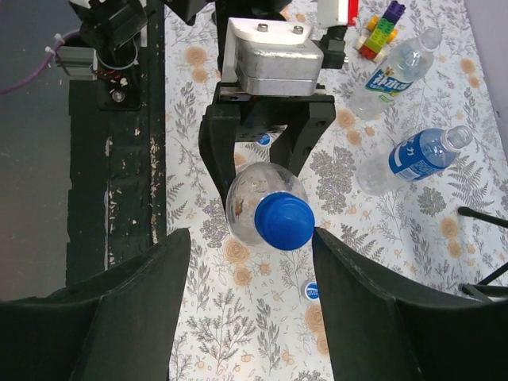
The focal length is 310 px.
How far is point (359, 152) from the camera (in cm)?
59.0
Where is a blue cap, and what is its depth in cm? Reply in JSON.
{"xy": [284, 222], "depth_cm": 16.0}
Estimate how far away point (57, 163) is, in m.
0.48
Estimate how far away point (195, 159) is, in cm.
52.3
